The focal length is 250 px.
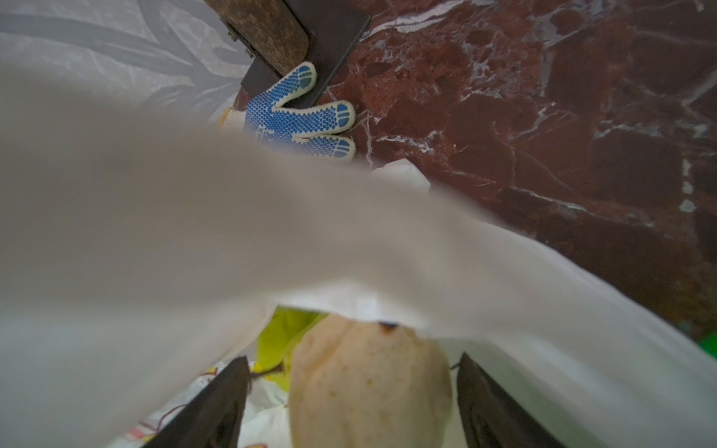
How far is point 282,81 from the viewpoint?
0.971 ft

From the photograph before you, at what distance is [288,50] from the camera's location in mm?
274

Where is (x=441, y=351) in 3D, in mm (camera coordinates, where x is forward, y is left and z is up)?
(100, -36, -47)

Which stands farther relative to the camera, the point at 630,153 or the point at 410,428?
the point at 630,153

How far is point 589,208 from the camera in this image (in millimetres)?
154

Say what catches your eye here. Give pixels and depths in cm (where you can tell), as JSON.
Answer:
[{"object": "green pear", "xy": [279, 337]}, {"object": "cream pear", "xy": [368, 387], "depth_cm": 9.0}, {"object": "blue-dotted glove", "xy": [294, 116], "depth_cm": 28.1}]

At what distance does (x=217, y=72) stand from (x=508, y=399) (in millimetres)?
489

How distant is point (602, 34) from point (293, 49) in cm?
26.1

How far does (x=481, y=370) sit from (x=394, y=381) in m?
0.030

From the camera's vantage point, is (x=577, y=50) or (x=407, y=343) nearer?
(x=407, y=343)

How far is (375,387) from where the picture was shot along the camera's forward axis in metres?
0.090

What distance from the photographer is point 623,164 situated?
0.149 m

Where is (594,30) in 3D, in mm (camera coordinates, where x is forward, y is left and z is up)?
(166, -162, 120)

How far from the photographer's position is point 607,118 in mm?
156

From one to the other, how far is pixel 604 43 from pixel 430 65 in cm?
11.2

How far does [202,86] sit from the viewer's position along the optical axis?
0.388 m

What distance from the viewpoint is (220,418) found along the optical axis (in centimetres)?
7.6

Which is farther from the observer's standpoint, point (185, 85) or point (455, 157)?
point (185, 85)
